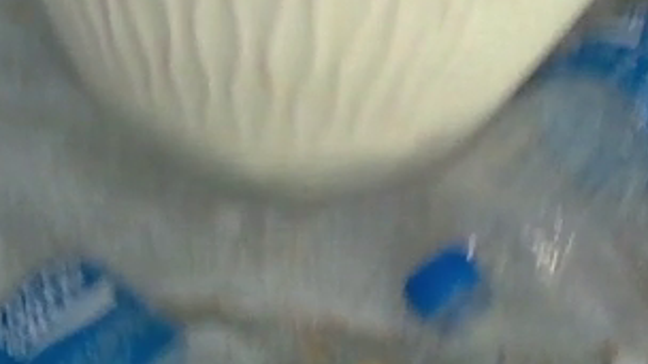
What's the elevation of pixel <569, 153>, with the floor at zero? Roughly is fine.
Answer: 6 centimetres
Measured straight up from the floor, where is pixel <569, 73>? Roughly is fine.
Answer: 5 centimetres
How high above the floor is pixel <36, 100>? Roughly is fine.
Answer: 0 centimetres
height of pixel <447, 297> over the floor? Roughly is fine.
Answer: 3 centimetres
